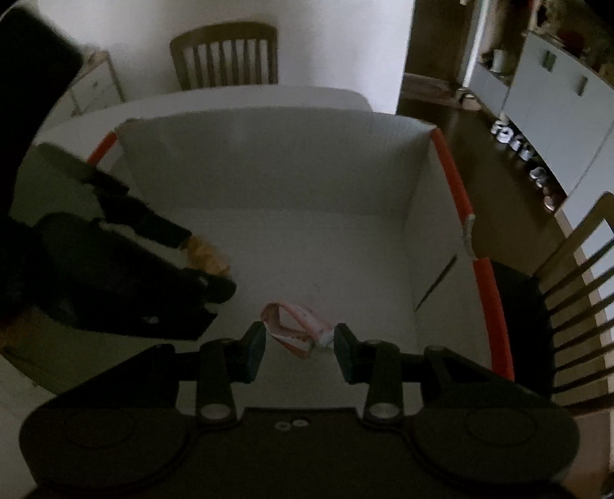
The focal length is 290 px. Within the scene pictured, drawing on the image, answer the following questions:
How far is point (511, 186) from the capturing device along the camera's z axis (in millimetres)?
1423

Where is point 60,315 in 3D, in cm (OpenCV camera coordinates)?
(-8.2, 1.8, 7.0)

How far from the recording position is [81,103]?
28.83 inches

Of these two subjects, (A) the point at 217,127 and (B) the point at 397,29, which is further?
(B) the point at 397,29

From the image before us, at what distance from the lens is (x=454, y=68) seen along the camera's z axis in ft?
6.751

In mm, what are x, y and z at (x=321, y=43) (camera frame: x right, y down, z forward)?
(79, -851, 872)

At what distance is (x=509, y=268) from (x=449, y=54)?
2610 mm

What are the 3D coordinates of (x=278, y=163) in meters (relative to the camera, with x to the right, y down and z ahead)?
(-0.019, -0.082, 0.230)

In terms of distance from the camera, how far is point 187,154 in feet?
0.735

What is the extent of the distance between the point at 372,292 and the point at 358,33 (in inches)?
43.15

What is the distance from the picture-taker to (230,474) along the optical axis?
0.124 feet

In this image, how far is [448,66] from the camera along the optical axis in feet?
6.750

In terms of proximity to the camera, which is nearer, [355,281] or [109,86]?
[355,281]

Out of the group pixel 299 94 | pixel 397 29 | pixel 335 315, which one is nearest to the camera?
pixel 335 315

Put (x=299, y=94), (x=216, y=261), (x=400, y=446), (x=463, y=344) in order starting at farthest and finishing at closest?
(x=299, y=94) → (x=216, y=261) → (x=463, y=344) → (x=400, y=446)

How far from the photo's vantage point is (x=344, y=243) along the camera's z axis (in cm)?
25.3

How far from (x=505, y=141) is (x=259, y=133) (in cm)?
233.1

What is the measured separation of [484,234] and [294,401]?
141.0 cm

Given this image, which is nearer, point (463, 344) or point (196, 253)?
point (463, 344)

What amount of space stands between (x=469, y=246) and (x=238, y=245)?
7.43 inches

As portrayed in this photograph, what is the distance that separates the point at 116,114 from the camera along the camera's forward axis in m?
0.437

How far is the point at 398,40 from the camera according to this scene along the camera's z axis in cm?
82.9

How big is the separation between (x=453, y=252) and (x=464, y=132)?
2156 mm
